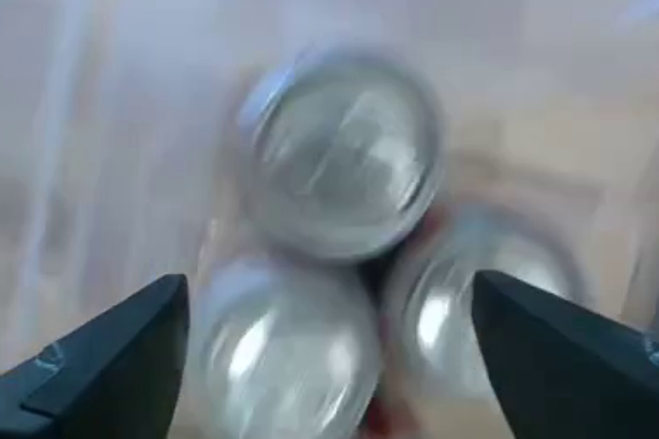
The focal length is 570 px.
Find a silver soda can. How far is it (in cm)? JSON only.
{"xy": [470, 238], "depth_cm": 16.5}
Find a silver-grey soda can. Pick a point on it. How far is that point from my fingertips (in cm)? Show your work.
Where the fingertips would meet: pixel (349, 304), depth ≈ 10.9 cm
Silver-grey soda can: pixel (339, 117), depth ≈ 15.7 cm
Forward = object depth − fingertip depth = 15.7 − 10.9 = 4.8 cm
Right of the fingertips ≈ 0.2 cm
Down from the fingertips ≈ -4.4 cm
Distance = √(forward² + right² + down²) = √(4.8² + 0.2² + (-4.4)²) = 6.5 cm
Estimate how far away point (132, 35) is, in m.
0.273
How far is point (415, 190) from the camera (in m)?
0.159
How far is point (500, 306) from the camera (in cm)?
9.6
